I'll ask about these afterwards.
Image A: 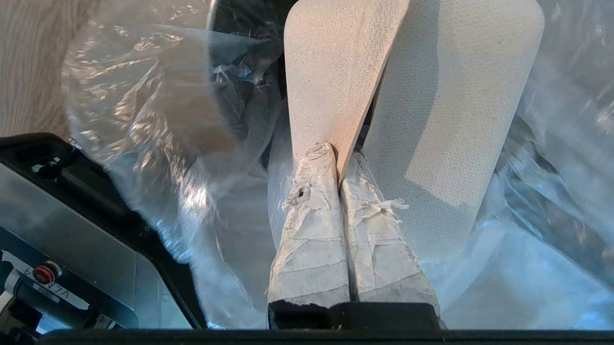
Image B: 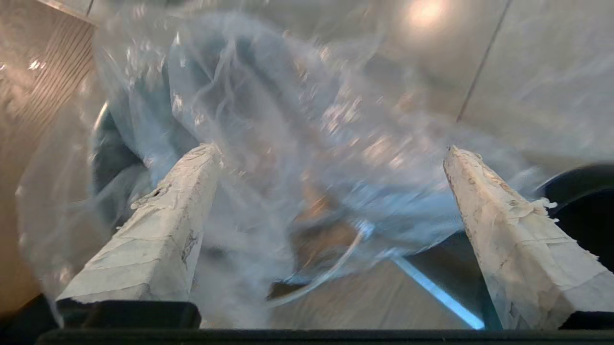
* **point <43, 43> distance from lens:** 455 mm
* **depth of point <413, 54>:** 514 mm
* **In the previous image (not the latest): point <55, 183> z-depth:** 360 mm
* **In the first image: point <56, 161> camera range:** 383 mm
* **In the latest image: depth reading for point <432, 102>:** 525 mm
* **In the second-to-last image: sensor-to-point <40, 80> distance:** 557 mm
